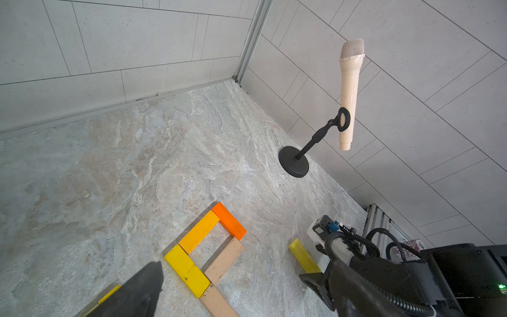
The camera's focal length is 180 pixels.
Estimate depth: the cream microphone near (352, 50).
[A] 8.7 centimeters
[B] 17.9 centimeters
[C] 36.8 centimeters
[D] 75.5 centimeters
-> C
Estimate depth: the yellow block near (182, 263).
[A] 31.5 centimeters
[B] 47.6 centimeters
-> A
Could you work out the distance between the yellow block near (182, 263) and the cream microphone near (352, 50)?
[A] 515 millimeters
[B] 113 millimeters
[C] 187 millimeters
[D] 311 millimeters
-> A
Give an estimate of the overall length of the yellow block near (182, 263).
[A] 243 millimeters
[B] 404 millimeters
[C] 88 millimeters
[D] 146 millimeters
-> C
